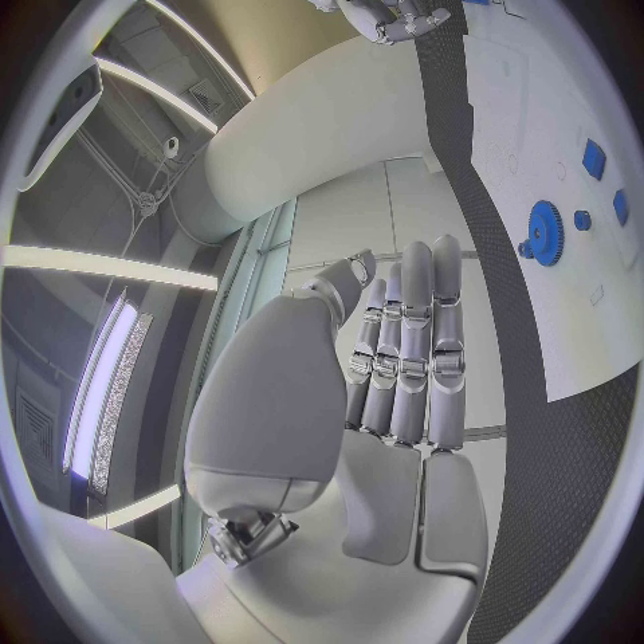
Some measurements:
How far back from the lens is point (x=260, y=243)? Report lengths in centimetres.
187.9 cm

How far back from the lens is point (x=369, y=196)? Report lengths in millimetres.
1417 mm

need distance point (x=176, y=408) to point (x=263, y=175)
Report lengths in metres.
1.664 m

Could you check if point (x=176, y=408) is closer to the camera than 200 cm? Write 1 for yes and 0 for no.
1

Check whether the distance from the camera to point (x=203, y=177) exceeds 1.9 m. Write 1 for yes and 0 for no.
0

